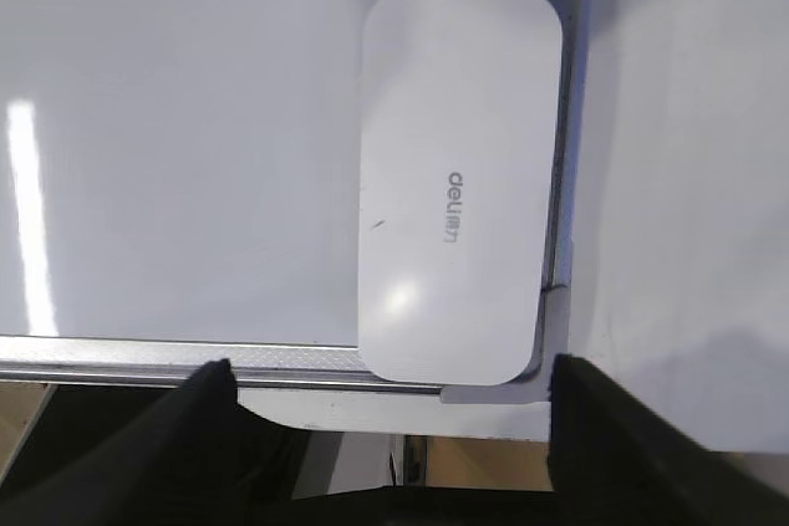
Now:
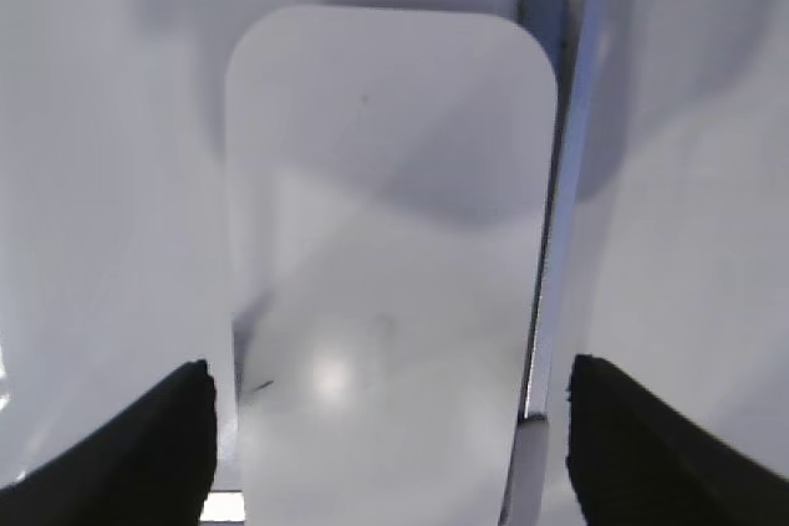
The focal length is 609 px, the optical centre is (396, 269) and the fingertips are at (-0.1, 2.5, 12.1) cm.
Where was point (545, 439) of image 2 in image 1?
[568, 302]
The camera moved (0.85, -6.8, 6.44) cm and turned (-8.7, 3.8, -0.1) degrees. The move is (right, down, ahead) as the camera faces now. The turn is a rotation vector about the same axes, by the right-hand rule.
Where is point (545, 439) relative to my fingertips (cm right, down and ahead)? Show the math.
Same point in image 1: (568, 302)
Lens distortion: small
With the camera's turn undone = (568, 302) rotated by (8.7, -3.8, 0.1) degrees = (526, 210)
Disparity in y = 210 - 439 = -229 px
Pixels from centre = 210 - 269 = -59 px
Depth = (focal length × move down - pixels from centre × move ahead) / disparity = (609 × (-6.8) - (-59) × 6.44) / (-229) = (-4141.2 - (-379.96)) / (-229) = -3761.24 / (-229) = 16.4 cm
Right of the camera = (x - centre x) × depth / focal length = (545 - 396) × 16.4 / 609 = 4.0 cm
Down from the camera = (y - centre y) × depth / focal length = (439 - 269) × 16.4 / 609 = 4.6 cm
Offset = (right, down, depth) - fingertips = (4.0, 4.6, 16.4) - (-0.1, 2.5, 12.1) = (4.1, 2.1, 4.3) cm
Is that point where the fingertips would close? no
